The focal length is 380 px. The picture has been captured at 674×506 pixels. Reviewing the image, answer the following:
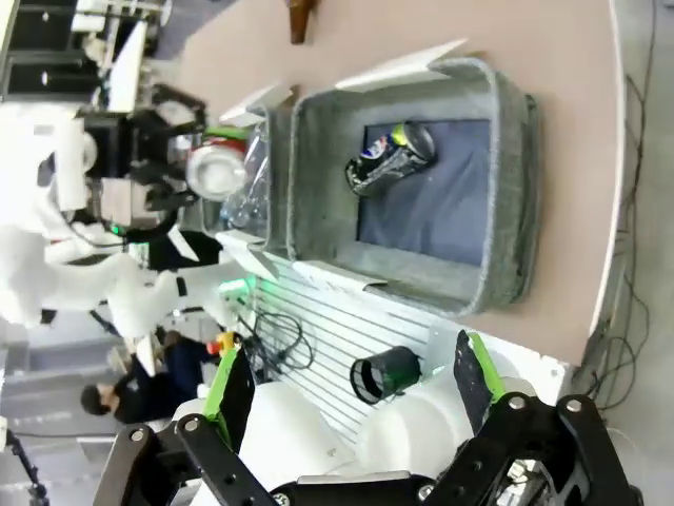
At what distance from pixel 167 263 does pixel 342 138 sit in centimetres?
178.8

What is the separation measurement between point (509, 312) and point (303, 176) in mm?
306

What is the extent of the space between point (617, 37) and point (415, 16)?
10.35 inches

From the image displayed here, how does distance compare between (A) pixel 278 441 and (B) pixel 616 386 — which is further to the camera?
(B) pixel 616 386

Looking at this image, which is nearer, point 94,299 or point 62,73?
point 94,299

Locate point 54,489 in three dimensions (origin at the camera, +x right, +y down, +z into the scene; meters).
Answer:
(-2.385, 1.932, 2.166)

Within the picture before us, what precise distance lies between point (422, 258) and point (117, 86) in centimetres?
251.5

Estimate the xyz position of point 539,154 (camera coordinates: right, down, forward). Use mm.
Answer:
(200, -104, 335)

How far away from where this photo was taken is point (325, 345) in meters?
0.864

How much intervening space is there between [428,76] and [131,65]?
2192 mm

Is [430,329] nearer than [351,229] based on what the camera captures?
No

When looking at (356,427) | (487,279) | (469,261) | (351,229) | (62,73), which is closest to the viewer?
(487,279)

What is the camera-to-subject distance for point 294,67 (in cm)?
62.7

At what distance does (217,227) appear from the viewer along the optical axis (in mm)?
767

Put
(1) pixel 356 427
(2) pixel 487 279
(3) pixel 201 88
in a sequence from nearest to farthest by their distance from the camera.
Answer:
(2) pixel 487 279 → (1) pixel 356 427 → (3) pixel 201 88

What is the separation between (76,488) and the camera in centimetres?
229.5

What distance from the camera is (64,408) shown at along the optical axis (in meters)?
3.349

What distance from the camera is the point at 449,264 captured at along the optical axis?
42.4cm

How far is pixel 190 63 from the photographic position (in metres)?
1.027

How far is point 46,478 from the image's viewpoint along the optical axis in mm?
2235

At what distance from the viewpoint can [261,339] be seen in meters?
1.059

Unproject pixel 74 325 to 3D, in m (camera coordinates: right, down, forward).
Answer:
(-3.973, 0.983, 4.805)

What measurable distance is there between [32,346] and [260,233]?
5832mm
